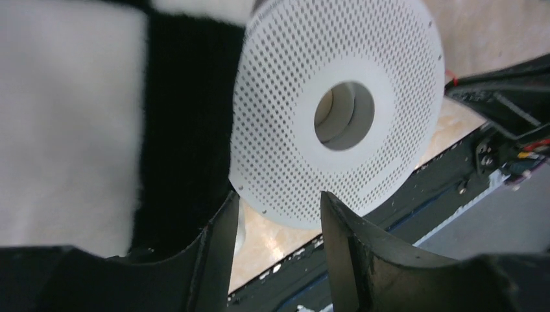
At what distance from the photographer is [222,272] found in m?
0.101

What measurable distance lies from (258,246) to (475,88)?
0.858ft

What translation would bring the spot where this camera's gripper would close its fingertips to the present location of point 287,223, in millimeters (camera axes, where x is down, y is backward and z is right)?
(36, -81, 7)

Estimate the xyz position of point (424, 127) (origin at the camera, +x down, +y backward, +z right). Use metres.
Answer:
(-0.026, -0.250, 0.130)

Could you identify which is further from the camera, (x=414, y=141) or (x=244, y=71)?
(x=414, y=141)

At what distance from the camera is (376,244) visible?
0.073 metres

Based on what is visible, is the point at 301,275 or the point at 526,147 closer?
the point at 526,147

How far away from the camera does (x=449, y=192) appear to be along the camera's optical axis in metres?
0.403

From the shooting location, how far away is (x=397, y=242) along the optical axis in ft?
0.256

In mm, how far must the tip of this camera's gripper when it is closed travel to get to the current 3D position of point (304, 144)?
69

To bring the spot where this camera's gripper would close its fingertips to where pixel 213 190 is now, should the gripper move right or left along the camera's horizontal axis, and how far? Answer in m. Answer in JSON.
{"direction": "left", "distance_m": 0.043}

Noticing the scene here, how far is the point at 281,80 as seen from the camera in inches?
7.27

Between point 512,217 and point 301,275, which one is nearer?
point 301,275

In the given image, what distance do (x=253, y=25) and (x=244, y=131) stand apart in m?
0.066

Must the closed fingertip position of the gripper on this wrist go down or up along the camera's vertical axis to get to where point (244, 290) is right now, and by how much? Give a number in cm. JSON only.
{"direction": "down", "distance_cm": 13.9}

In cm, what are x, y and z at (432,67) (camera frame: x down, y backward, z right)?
(-7.3, -22.8, 12.5)

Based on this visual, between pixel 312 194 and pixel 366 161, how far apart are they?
55 millimetres

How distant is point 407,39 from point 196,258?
214mm

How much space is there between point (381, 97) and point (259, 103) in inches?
3.99

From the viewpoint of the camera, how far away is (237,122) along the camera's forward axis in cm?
18.4

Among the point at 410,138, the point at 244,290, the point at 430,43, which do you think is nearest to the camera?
the point at 430,43

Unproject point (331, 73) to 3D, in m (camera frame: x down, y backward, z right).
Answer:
(-0.058, -0.196, 0.037)

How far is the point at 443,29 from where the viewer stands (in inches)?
11.85

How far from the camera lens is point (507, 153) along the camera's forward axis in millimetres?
409

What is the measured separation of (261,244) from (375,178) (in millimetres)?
147

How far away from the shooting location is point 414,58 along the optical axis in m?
0.219

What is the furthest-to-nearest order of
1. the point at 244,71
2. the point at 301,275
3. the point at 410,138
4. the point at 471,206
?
the point at 471,206
the point at 301,275
the point at 410,138
the point at 244,71
